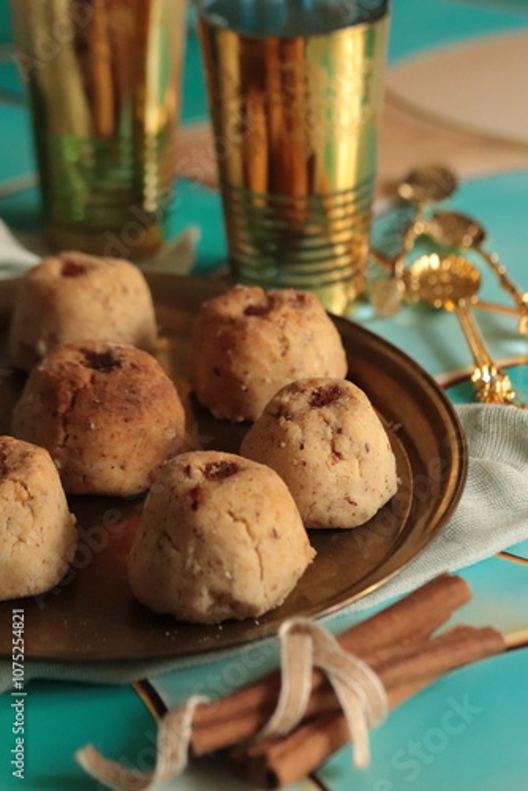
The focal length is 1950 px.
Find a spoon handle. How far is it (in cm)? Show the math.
Position in the image: (484, 363)
Opposite edges: (459, 302), (501, 402)
Size in the image = √((501 - 459)² + (402 - 302)²) = 108 px
Actual size ≈ 3.5 cm
Depth = focal length · actual size / size in the image = 1950 · 3.5 / 108 = 63.2 cm
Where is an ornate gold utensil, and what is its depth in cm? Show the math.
Position in the image: (459, 298)
Opposite edges: (430, 255), (505, 402)
Size in the image = √((505 - 430)² + (402 - 255)²) = 165 px
Actual size ≈ 5.8 cm
Depth = focal length · actual size / size in the image = 1950 · 5.8 / 165 = 68.5 cm
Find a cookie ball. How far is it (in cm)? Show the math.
Position in the image: (217, 540)
Opposite edges: (130, 578), (294, 507)
Size in the image = √((294 - 130)² + (578 - 507)²) = 179 px
Actual size ≈ 4.7 cm
Depth = focal length · actual size / size in the image = 1950 · 4.7 / 179 = 51.2 cm
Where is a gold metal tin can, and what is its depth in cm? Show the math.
Position in the image: (297, 154)
Opposite edges: (288, 40), (329, 309)
Size in the image = √((329 - 288)² + (309 - 40)²) = 272 px
Actual size ≈ 9.1 cm
Depth = focal length · actual size / size in the image = 1950 · 9.1 / 272 = 65.2 cm
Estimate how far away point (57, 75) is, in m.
0.681
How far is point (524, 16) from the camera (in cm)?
94.2
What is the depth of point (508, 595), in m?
0.542
